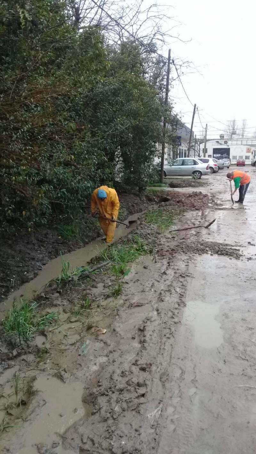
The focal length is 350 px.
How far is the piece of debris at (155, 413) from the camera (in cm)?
278.9
